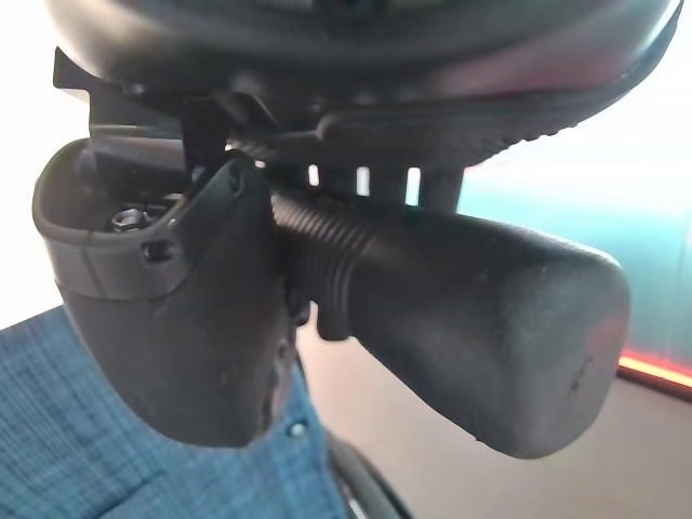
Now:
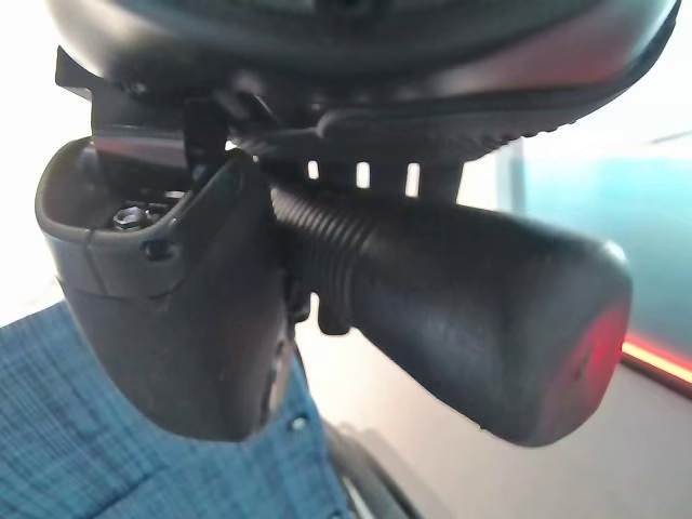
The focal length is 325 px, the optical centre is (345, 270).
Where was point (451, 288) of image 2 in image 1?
moved
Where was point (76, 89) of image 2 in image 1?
on the gripper
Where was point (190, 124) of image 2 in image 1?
on the gripper
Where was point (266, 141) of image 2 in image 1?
on the gripper
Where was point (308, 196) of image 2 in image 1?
on the gripper
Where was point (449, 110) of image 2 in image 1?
on the gripper
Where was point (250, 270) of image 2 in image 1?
on the gripper
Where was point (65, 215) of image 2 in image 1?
on the gripper
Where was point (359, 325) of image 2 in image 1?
on the gripper
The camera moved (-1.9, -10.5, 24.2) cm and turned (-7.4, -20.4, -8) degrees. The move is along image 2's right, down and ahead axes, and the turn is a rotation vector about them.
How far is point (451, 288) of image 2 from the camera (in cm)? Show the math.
Match in image 1: it moved, so can't triangulate
Estimated depth ≈ 6.7 cm
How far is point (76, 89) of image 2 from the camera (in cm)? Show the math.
Match in image 1: it moves with the camera, so can't triangulate
Estimated depth ≈ 6.4 cm
